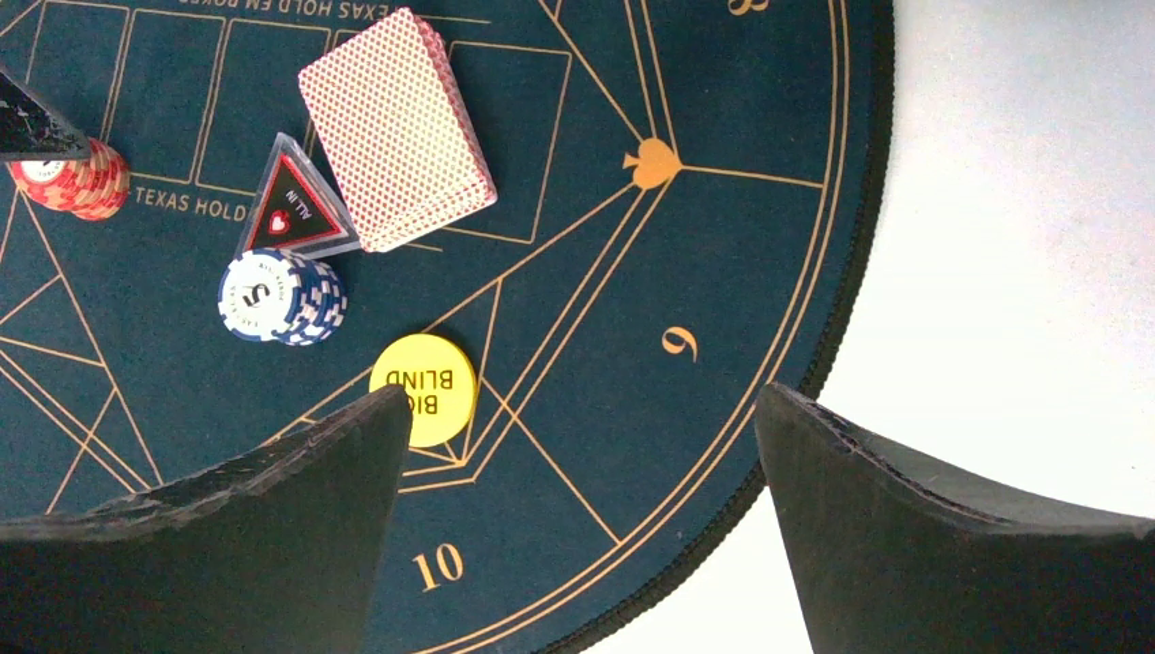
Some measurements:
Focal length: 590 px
Prompt: What is the real-world size of the pink-red-backed card deck at [379, 87] at its longest? Report lengths in millimetres. No need to be exact. Return JSON.
Response: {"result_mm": 97}

Prompt: For a two-finger grasp, how wide is the pink-red-backed card deck at [379, 87]? Report lengths in millimetres. No need to be exact. Return JSON.
Response: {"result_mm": 68}

Prompt: From this vantage point, how far off is the pink-red-backed card deck at [379, 87]? Report lengths in millimetres. No need to be exact. Return JSON.
Response: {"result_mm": 264}

